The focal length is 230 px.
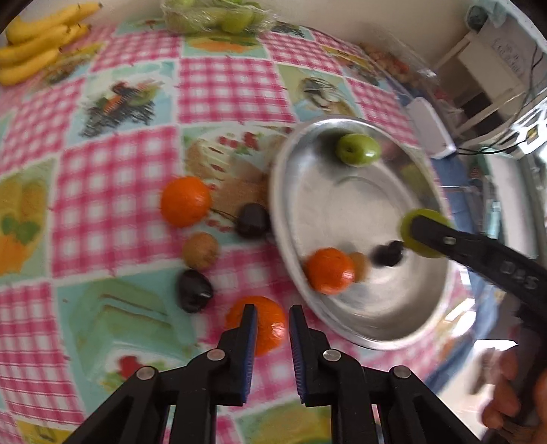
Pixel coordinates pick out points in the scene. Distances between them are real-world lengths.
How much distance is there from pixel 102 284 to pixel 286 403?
0.172 meters

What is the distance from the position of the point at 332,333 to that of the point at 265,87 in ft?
0.900

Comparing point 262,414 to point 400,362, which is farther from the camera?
point 400,362

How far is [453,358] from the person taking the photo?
0.723 feet

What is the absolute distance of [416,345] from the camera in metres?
0.200

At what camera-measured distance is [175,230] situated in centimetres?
16.4

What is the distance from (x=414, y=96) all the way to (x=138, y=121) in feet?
1.828

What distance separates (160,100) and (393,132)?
32.1cm

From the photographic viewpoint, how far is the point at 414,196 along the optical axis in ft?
0.855

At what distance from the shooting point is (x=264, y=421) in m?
0.131

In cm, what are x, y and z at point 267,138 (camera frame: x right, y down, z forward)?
(-0.6, -8.3, 21.9)

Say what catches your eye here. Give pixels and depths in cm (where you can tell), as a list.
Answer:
- dark fruit (386, 253): 20.7 cm
- small brown fruit (361, 265): 18.1 cm
- orange (272, 333)
- green fruit (358, 150): 21.4 cm

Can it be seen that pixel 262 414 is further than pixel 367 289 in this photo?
No

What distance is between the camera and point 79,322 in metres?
0.115

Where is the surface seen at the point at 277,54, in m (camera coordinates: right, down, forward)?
(0.006, -0.253, 0.279)

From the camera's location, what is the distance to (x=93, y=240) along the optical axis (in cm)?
13.9

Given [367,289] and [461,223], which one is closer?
[367,289]

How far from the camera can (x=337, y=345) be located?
0.173 metres
